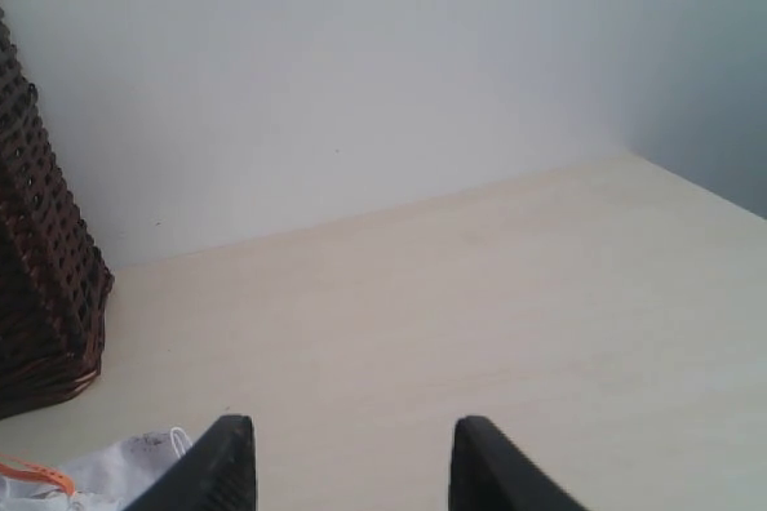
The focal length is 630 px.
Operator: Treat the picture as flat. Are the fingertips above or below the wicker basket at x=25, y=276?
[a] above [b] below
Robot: b
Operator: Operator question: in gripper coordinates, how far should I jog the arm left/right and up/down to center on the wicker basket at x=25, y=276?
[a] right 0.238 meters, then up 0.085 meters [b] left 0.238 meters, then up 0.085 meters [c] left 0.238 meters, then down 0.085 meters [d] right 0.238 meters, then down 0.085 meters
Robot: c
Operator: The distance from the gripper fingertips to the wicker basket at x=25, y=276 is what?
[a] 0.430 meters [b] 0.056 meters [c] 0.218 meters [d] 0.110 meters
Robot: a
